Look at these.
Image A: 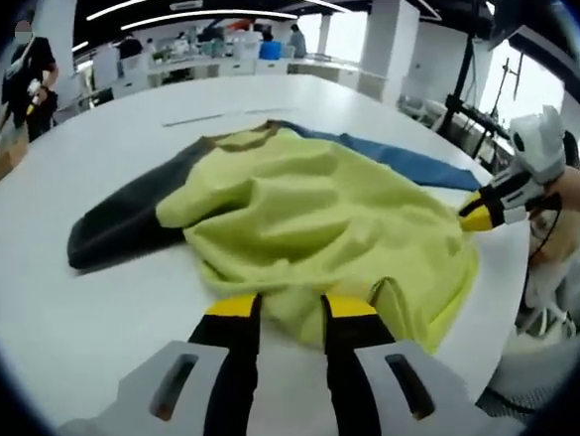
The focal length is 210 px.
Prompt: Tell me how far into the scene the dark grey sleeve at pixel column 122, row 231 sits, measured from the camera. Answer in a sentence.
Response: The camera is 14.1cm from the dark grey sleeve at pixel column 122, row 231.

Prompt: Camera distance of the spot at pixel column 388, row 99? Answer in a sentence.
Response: It's roughly 321.0cm from the lens.

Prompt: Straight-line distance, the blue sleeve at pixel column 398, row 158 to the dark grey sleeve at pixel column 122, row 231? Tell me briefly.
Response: Best guess: 39.4cm.

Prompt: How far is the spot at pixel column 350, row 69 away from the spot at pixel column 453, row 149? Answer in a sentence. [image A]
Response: It's about 267.9cm.

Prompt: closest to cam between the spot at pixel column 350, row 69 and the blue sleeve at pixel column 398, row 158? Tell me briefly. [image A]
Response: the blue sleeve at pixel column 398, row 158

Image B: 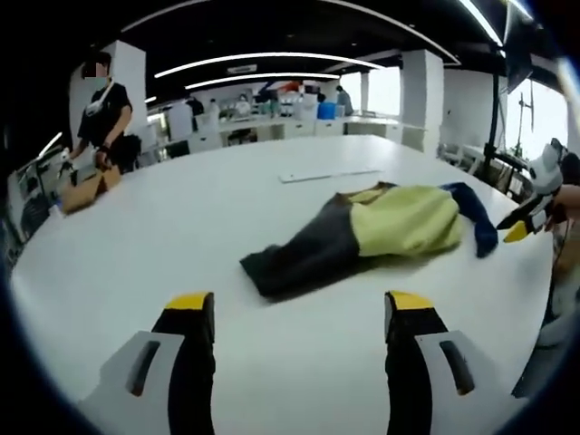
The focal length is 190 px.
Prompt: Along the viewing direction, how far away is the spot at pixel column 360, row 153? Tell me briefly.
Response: About 69.5cm.

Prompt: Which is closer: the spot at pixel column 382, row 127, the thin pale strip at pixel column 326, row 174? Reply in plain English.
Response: The thin pale strip at pixel column 326, row 174, it seems.

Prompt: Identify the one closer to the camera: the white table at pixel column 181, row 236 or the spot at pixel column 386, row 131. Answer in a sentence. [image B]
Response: The white table at pixel column 181, row 236 is closest.

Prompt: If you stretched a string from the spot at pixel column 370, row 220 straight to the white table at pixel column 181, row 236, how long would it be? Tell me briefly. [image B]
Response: roughly 31.6cm

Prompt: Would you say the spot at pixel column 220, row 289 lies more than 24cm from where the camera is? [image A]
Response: no

